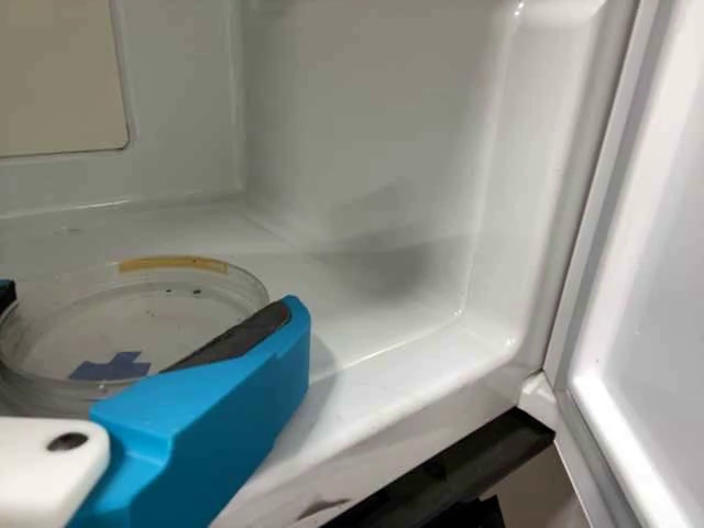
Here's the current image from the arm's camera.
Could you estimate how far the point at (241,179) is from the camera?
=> Estimated at 38.7 centimetres.
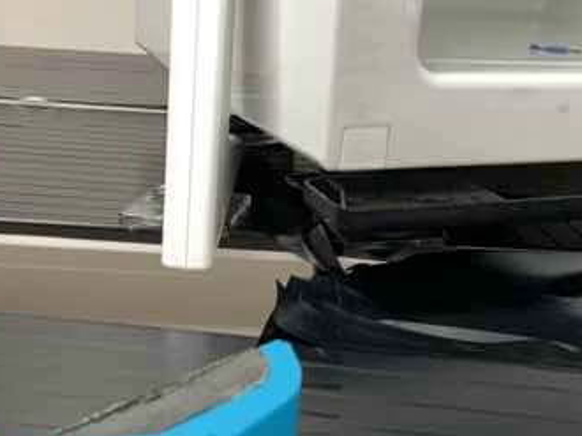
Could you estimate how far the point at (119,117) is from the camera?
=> Estimated at 58.5 centimetres.
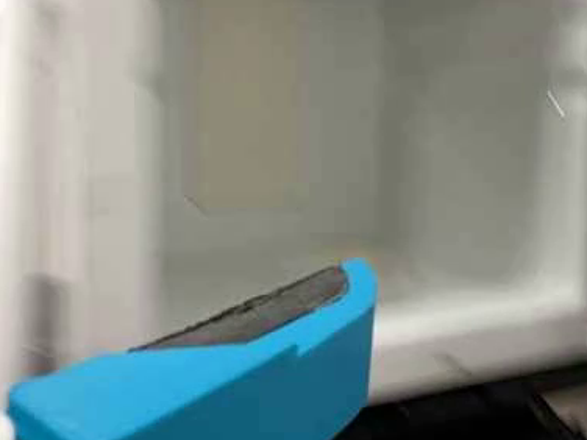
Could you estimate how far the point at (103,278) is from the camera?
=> Estimated at 32.7 centimetres.
